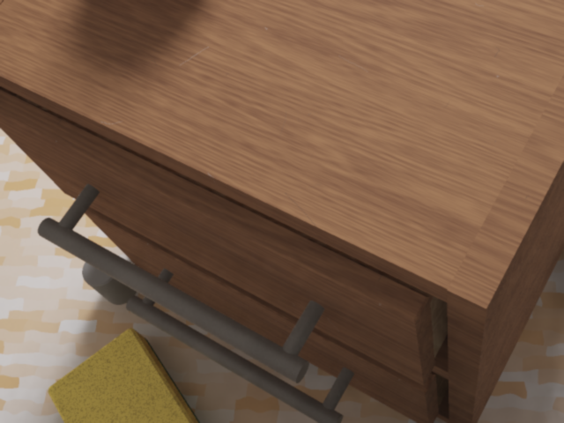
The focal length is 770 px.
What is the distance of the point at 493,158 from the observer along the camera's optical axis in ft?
0.957

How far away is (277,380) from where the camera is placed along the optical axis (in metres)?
0.462

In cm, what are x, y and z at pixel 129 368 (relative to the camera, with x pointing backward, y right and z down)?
(-53.0, -10.5, 10.9)

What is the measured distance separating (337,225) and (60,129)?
149 mm

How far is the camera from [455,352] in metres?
0.338

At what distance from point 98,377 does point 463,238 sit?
1.097 feet

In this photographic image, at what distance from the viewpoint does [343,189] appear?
298mm

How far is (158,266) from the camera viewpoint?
51.9 centimetres

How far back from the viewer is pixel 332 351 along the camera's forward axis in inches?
17.07

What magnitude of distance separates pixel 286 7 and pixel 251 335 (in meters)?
0.148

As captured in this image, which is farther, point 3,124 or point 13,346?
point 13,346

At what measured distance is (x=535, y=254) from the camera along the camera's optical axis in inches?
13.74

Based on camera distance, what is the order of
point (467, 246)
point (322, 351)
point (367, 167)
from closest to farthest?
point (467, 246) < point (367, 167) < point (322, 351)

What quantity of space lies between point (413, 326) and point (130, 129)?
0.145 metres

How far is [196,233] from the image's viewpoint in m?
0.363

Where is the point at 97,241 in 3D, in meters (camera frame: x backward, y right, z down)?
(-0.614, -0.147, 0.024)

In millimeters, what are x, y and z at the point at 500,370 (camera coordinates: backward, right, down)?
(-481, 136, 100)

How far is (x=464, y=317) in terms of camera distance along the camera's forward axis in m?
0.288

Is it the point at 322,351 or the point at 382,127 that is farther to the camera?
the point at 322,351

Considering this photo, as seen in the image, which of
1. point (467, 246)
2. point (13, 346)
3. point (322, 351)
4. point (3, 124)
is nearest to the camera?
point (467, 246)

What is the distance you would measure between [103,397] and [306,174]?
293 mm

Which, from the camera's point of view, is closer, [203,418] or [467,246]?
[467,246]

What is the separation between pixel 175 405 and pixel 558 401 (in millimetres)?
249
